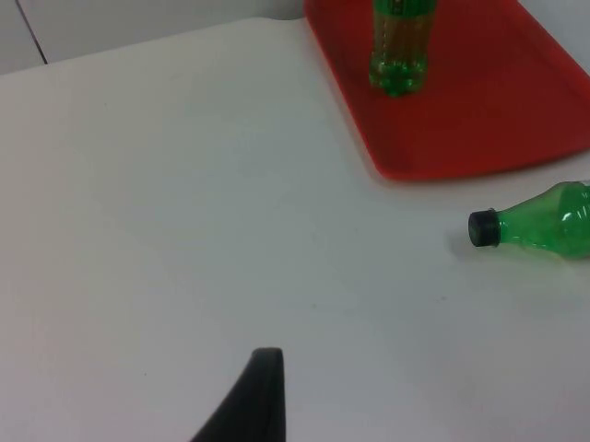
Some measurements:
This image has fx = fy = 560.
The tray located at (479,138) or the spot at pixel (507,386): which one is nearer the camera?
the spot at pixel (507,386)

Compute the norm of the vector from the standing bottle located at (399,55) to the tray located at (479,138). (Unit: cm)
11.8 centimetres

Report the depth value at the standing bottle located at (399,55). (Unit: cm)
58.3 centimetres

